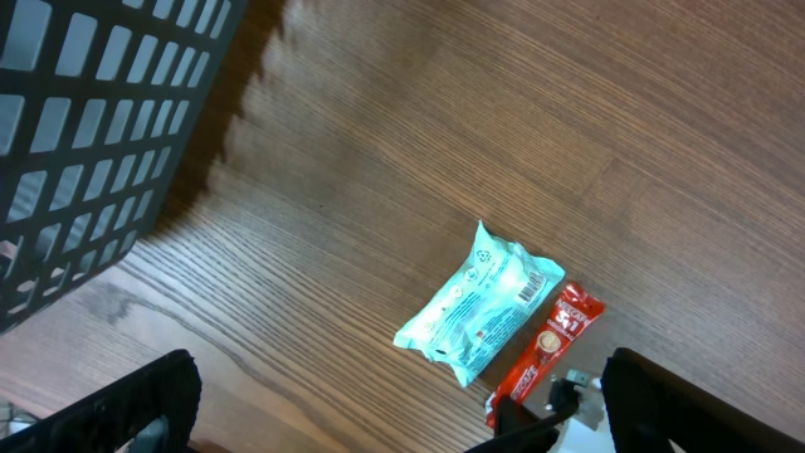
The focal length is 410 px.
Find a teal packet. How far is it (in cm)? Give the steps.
Location: (493, 293)
Edge pixels: (439, 360), (523, 247)
Apparent span = sqrt((523 - 439)^2 + (360 - 247)^2) = 141 px
Physical span: about 11.9 cm
Distance from the camera = focal length * physical span / apparent span = 410 * 11.9 / 141 = 34.6 cm
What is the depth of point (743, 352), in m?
0.354
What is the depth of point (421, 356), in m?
0.373
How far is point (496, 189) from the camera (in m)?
0.335
